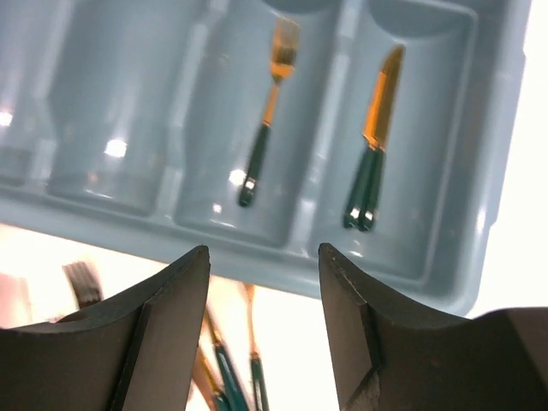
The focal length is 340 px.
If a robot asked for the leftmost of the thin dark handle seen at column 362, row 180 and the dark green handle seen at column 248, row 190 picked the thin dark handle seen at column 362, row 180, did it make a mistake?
yes

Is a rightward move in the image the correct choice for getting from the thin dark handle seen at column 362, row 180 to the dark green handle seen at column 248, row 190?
no

